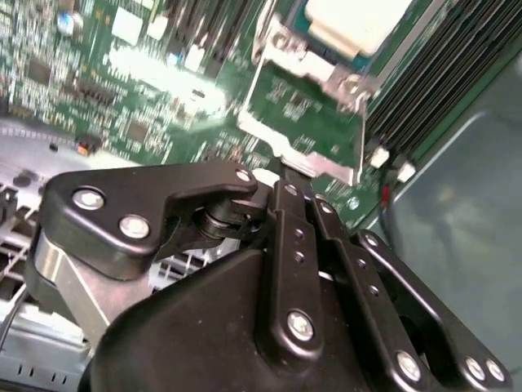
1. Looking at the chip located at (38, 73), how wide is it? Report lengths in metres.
0.011 m.
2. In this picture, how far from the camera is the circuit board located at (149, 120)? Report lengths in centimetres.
19.1 cm.
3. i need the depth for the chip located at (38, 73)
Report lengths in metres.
0.175 m.
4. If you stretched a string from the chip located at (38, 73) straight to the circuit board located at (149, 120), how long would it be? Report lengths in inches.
2.5 in.
